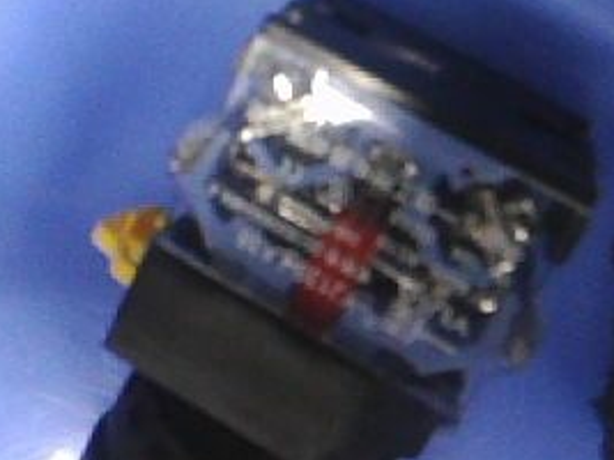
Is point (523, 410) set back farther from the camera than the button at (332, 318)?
yes
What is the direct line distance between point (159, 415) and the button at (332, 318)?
about 24 mm
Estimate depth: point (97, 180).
about 141 mm
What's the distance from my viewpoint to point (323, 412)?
about 108 mm
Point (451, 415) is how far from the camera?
about 110 mm
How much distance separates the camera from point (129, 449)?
about 119 mm
